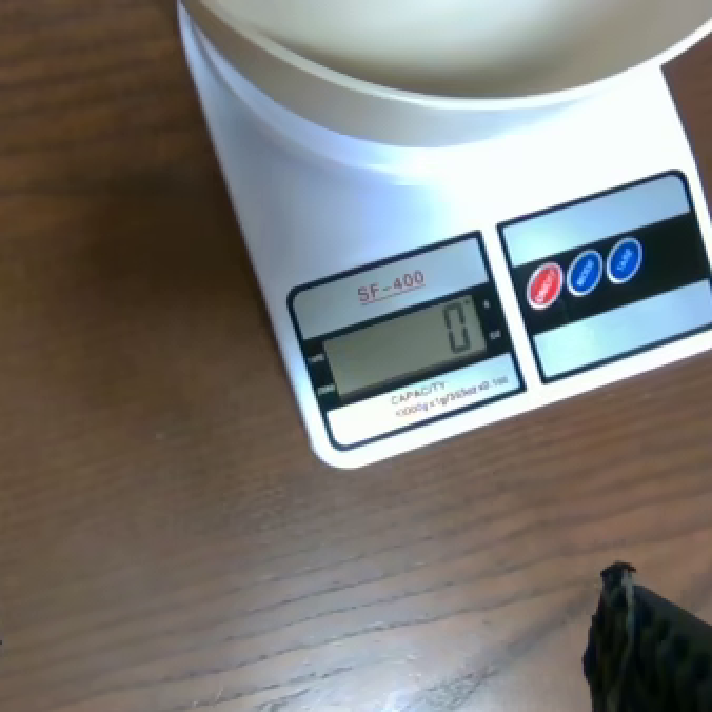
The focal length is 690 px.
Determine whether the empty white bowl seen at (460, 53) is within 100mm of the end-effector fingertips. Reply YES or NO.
NO
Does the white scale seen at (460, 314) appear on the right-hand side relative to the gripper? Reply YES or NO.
YES
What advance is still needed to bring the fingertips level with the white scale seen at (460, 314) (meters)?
0.140m
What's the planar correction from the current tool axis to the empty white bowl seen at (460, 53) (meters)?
right 0.050m and up 0.070m
